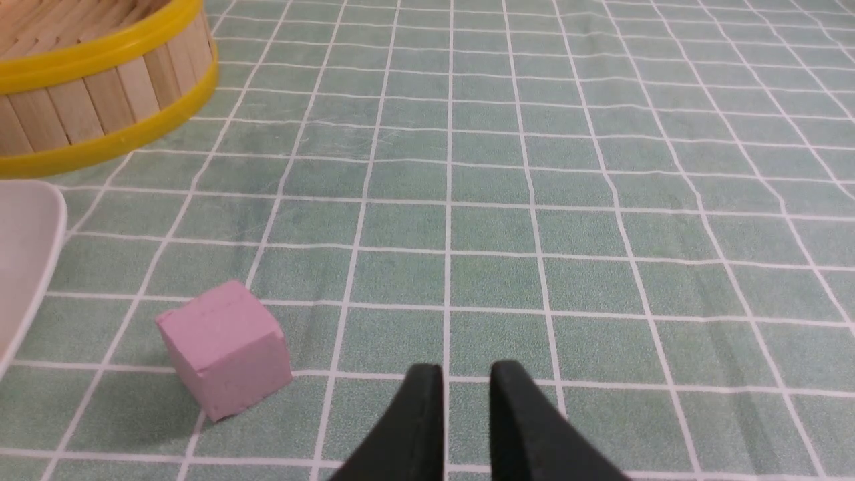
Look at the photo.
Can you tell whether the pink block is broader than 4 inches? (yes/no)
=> No.
